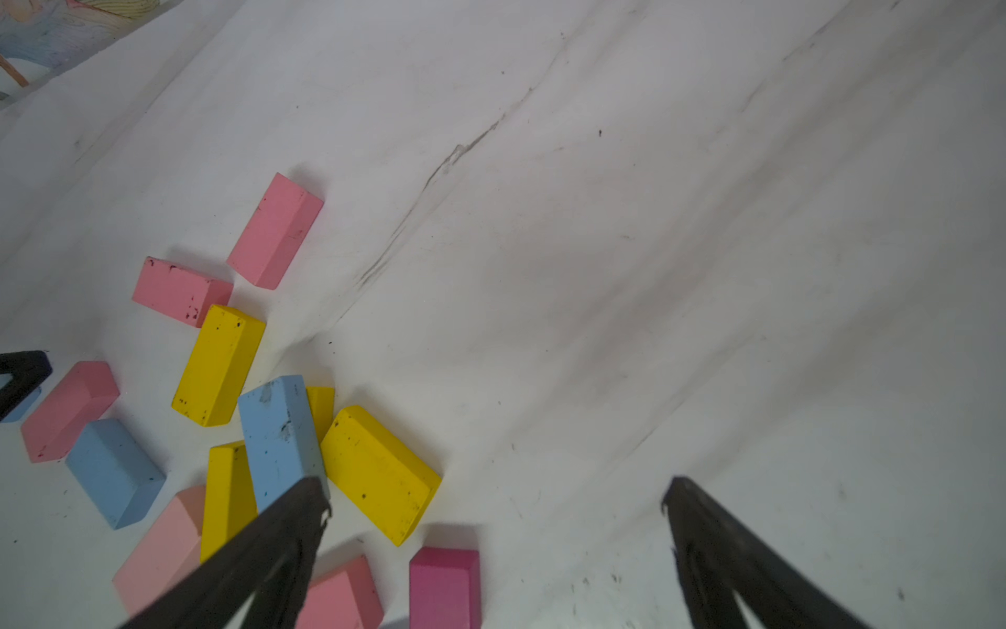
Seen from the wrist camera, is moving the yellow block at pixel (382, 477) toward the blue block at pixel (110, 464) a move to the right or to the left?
Left
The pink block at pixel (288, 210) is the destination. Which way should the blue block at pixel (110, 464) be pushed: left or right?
Right
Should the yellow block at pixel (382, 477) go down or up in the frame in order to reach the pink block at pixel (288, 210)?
Up
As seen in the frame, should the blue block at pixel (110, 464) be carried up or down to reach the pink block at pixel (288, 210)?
Up
